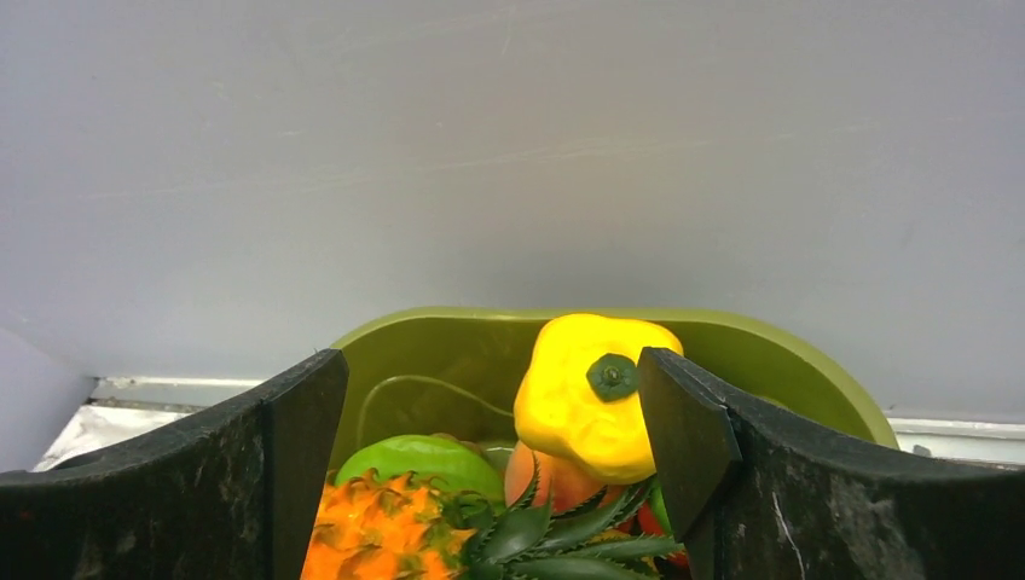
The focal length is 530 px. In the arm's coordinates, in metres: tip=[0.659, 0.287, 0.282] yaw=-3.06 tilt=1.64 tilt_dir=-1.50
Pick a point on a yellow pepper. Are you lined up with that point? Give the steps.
Yellow pepper: at (578, 416)
Going straight down, the gripper lands at: (569, 517)
Offset right in the image ≈ 0.013 m
Offset up in the image ≈ 0.025 m
Image right, in the arm's axes = (cos(yaw), sin(yaw)) = (cos(-3.06), sin(-3.06)) = (-0.997, -0.082)
Image up, in the arm's axes = (-sin(yaw), cos(yaw)) = (0.082, -0.997)
Move = offset right × image right + offset up × image up = 0.013 × (-0.997, -0.082) + 0.025 × (0.082, -0.997) = (-0.011, -0.026) m
Target = tip + move = (0.659, 0.287) + (-0.011, -0.026) = (0.648, 0.261) m
Distance to move = √((-0.011)² + (-0.026)²) = 0.028 m
Lined up (within 0.02 m)? 0.028 ≥ 0.02, so no
